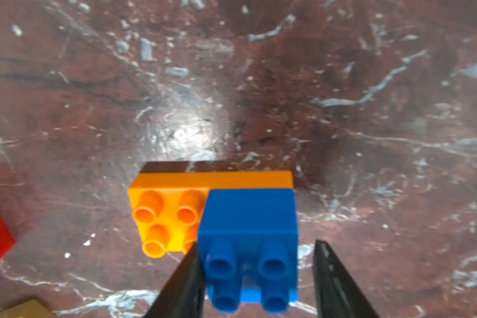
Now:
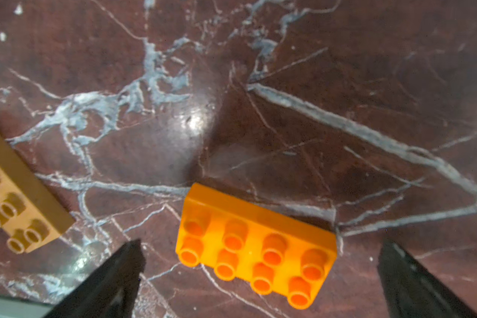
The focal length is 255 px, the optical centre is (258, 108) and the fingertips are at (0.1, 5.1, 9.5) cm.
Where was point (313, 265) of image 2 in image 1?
out of view
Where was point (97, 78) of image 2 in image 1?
[149, 283]
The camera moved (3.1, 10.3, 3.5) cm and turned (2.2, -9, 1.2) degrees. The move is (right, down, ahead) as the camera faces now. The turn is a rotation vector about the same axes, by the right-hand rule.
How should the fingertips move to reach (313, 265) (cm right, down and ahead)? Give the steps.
Same point in image 1: out of view, so can't triangulate
Estimated depth ≈ 9.9 cm
Right of the camera ≈ 2.1 cm
Down from the camera ≈ 5.7 cm
Offset = (right, down, depth) - fingertips = (2.1, 5.7, 9.9) - (0.1, 5.1, 9.5) = (2.0, 0.6, 0.4) cm
Between the fingers? maybe
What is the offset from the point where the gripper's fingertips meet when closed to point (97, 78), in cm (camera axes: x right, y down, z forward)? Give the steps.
Same point in image 1: (149, 283)
Lens distortion: small
Without the rotation = (149, 283) rotated by (-2.2, 9, -1.2) degrees = (195, 290)
Disparity in y = 290 - 78 = 212 px
Pixels from centre = 290 - 108 = 182 px
Depth = (focal length * move down - pixels from centre * move ahead) / disparity = (255 * 10.3 - 182 * 3.5) / 212 = (2626.5 - 637) / 212 = 1989.5 / 212 = 9.4 cm
Right of the camera = (x - centre x) * depth / focal length = (97 - 258) * 9.4 / 255 = -5.9 cm
Down from the camera = (y - centre y) * depth / focal length = (78 - 108) * 9.4 / 255 = -1.1 cm
Offset = (right, down, depth) - fingertips = (-5.9, -1.1, 9.4) - (0.1, 5.1, 9.5) = (-6.0, -6.2, -0.1) cm
Between the fingers? no
